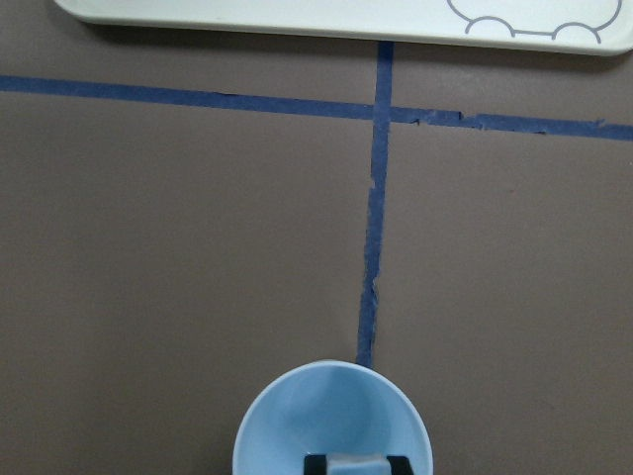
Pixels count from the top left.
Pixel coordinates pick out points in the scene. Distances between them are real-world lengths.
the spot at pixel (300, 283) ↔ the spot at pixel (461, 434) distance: 12.4 centimeters
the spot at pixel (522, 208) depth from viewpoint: 27.3 centimeters
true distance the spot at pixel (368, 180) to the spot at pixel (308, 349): 10.6 centimeters
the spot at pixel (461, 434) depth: 25.7 centimeters
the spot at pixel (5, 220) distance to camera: 27.1 centimeters
